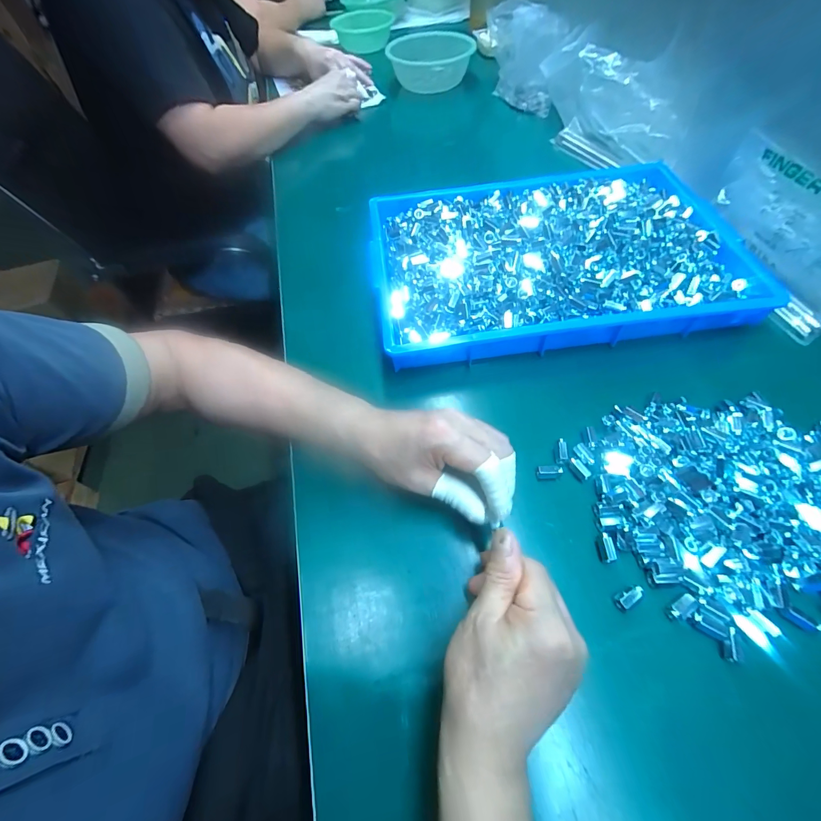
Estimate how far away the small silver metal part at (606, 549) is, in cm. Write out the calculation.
Opposite edges: (602, 532), (610, 563)
Physical span ~ 2.6 cm
Apparent span = sqrt((610 - 602)**2 + (563 - 532)**2) = 32 px
Focal length ~ 370 px
Distance from the camera = focal length * physical span / apparent span = 370 * 2.6 / 32 = 30.1 cm
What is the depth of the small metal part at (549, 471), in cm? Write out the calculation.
Opposite edges: (535, 473), (563, 471)
Physical span ~ 2.5 cm
Apparent span = sqrt((563 - 535)**2 + (473 - 471)**2) = 28 px
Distance from the camera = focal length * physical span / apparent span = 370 * 2.5 / 28 = 33.0 cm
